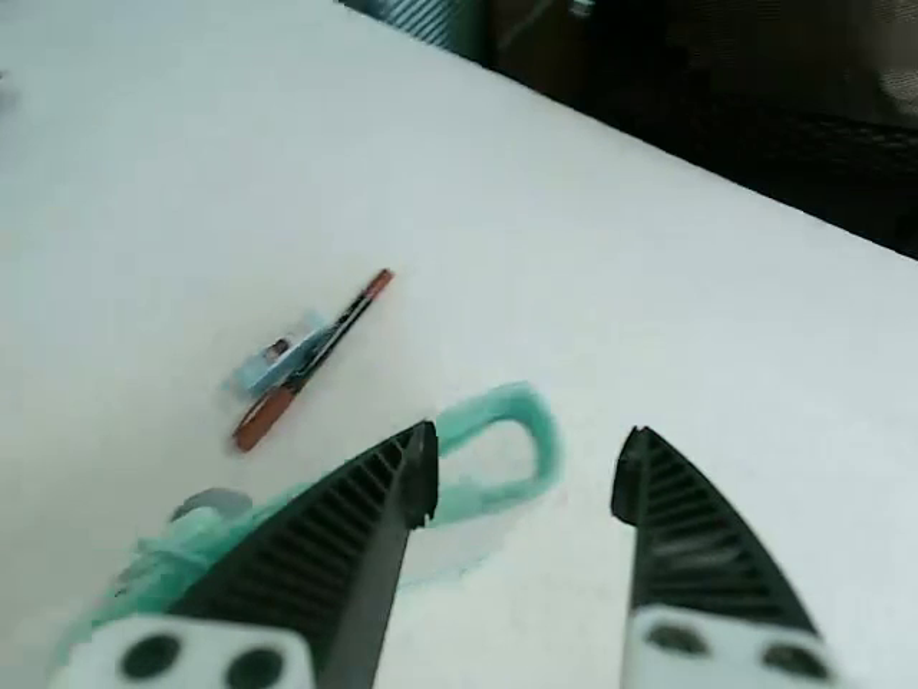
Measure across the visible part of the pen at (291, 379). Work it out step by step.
Physical size: about 14.1 cm
Edge pixels: (237, 447), (381, 270)
Size in pixels = sqrt((381 - 237)^2 + (447 - 270)^2) = 228 px
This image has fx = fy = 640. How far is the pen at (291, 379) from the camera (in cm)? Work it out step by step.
Depth = focal length * physical size / size in pixels = 640 * 14.1 / 228 = 39.6 cm
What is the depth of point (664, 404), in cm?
39.5
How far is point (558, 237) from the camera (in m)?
0.452
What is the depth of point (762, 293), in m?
0.433
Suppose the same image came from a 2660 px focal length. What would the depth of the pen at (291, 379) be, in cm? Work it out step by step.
Depth = focal length * physical size / size in pixels = 2660 * 14.1 / 228 = 164.5 cm
